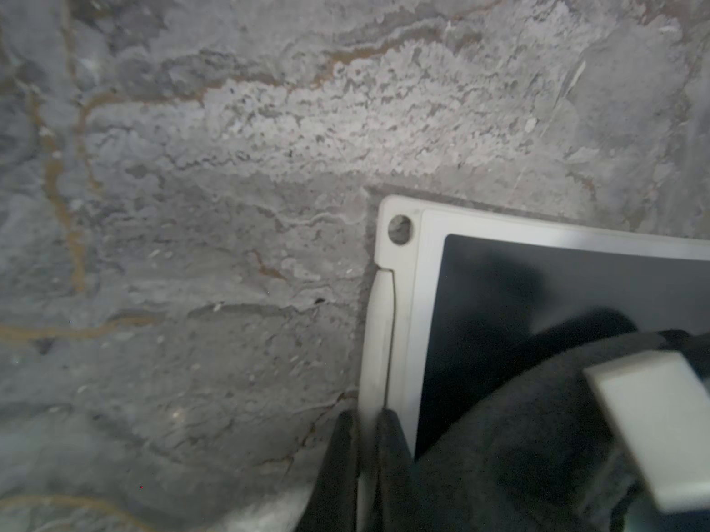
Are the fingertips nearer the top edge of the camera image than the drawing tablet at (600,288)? no
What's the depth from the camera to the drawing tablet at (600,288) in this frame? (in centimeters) 10.7 cm
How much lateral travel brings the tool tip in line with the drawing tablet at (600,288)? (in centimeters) right by 8.0 cm
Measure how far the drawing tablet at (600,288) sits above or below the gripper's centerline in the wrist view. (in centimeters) up by 3.2 cm
